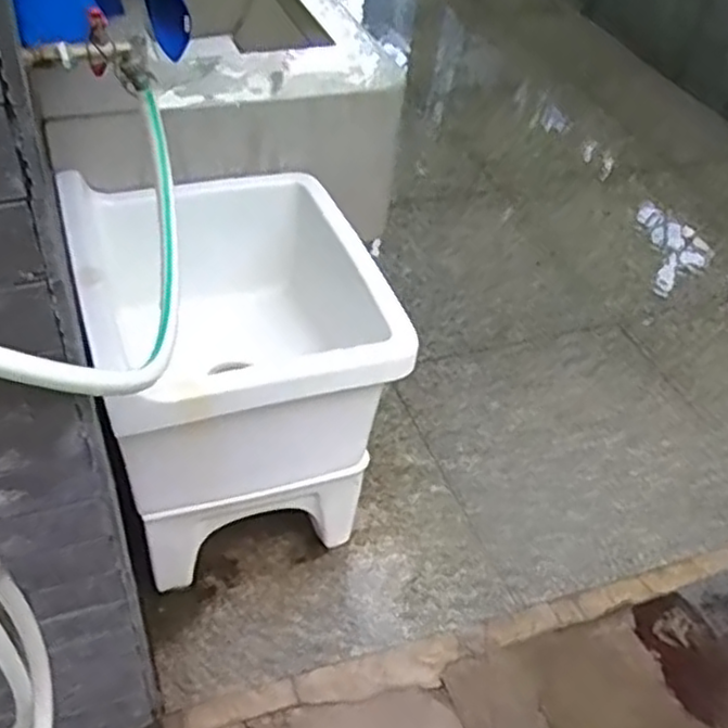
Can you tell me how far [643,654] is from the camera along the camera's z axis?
129.5 cm

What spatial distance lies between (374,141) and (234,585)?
78.6 cm

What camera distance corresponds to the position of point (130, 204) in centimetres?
122.6

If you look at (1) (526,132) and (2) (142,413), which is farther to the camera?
(1) (526,132)

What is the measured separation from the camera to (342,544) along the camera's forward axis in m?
1.353

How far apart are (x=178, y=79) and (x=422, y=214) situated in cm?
90.4

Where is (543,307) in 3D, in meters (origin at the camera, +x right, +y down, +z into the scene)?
(0.415, -0.130, 1.866)

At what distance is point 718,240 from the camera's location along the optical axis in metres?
2.165

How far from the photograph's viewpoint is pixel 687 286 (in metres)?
1.970

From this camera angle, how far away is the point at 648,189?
92.25 inches

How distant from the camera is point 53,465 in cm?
63.0

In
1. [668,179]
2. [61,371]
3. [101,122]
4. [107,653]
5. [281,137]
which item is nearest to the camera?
[61,371]

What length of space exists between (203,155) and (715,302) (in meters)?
1.328

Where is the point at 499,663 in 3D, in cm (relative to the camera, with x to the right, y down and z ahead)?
(21.4, 47.5, 124.1)

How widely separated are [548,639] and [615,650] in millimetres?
111

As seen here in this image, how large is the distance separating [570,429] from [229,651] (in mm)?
800

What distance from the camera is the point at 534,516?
142.9 cm

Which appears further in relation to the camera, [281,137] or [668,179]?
[668,179]

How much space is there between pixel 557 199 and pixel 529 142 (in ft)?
1.014

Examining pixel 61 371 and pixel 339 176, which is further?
pixel 339 176

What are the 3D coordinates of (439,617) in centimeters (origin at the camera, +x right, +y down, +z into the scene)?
(12.4, 41.8, 128.5)

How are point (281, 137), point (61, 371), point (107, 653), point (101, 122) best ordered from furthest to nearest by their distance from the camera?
point (281, 137) → point (101, 122) → point (107, 653) → point (61, 371)

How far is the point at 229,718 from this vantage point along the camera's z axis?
3.689 ft
